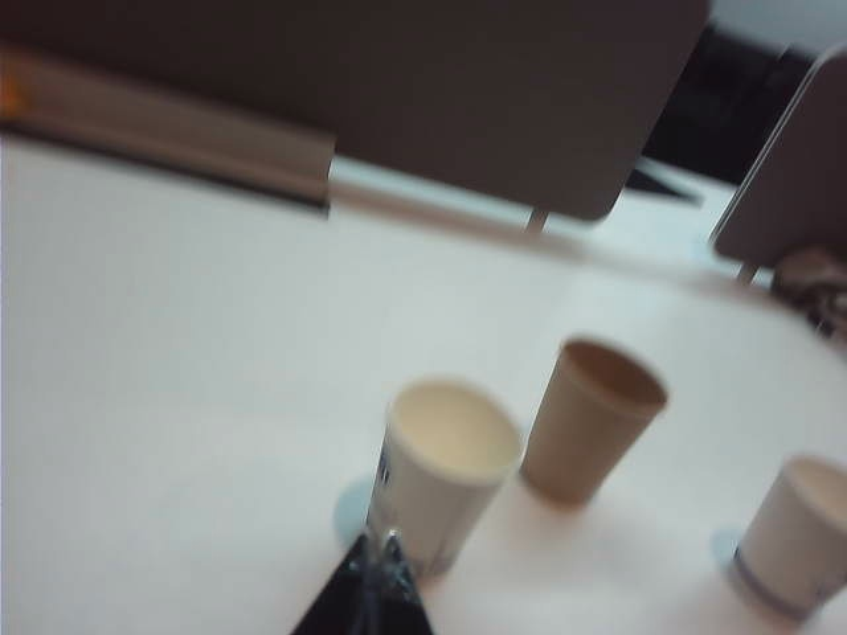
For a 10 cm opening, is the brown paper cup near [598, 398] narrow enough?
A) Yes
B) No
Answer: A
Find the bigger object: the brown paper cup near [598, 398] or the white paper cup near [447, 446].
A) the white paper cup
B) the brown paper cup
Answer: B
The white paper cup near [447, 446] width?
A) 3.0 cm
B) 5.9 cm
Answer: B
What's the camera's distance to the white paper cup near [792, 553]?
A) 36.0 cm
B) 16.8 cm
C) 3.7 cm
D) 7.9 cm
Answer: A
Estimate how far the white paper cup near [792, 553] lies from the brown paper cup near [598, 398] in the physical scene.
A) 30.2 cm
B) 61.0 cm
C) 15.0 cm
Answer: C
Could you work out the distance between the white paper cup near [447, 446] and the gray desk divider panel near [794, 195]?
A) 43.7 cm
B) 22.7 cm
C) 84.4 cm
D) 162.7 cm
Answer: C
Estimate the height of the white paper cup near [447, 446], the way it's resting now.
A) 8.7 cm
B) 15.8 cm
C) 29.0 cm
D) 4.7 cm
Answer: A
